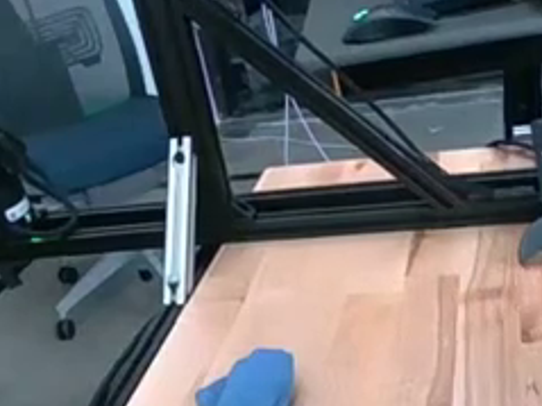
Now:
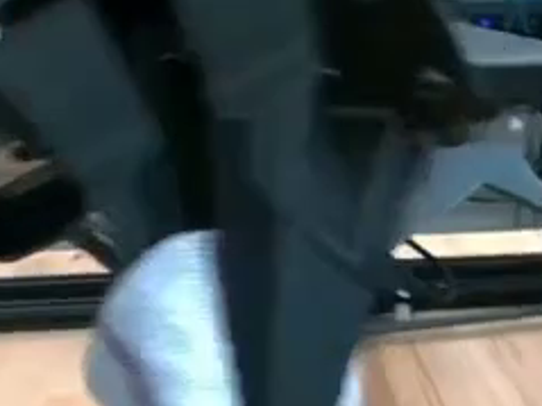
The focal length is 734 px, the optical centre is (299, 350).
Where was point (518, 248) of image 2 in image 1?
out of view
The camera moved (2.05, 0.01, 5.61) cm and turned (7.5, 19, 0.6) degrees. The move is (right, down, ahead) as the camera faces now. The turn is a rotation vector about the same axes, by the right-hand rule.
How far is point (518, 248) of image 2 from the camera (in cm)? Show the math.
Same point in image 1: out of view, so can't triangulate
Depth ≈ 71.9 cm
